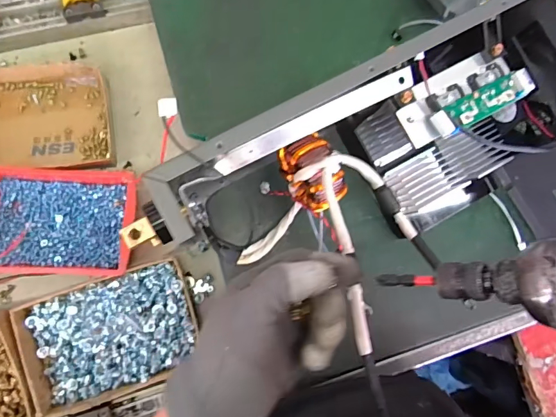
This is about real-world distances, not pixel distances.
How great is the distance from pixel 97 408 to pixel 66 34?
0.526 m

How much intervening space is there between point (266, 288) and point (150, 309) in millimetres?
365

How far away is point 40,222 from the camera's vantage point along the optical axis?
574 mm

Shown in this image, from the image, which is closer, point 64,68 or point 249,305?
point 249,305

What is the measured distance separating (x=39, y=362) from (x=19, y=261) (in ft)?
0.448

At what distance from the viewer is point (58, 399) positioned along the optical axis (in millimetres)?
549

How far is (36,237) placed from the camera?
0.569 m

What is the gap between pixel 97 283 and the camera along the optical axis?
549 millimetres

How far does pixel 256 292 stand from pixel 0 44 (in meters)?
0.586

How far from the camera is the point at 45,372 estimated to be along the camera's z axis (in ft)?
1.809

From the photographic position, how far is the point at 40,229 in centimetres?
57.2

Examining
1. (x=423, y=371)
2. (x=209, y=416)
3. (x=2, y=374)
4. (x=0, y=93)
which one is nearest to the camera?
(x=209, y=416)

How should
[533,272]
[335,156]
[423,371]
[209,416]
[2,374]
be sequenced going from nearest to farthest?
[533,272]
[209,416]
[335,156]
[2,374]
[423,371]

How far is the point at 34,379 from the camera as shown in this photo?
531 mm

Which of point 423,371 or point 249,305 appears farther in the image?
point 423,371

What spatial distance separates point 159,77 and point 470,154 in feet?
1.456

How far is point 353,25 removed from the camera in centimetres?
57.1

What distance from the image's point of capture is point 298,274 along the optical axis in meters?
0.244

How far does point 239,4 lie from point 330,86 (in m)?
0.282

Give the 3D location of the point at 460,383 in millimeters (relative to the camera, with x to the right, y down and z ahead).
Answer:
(436, 418, 987)

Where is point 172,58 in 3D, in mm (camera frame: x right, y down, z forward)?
(-137, -196, 538)

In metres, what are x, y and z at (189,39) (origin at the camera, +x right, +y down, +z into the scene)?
(-0.115, -0.221, 0.538)

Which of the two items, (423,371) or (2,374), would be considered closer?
(2,374)
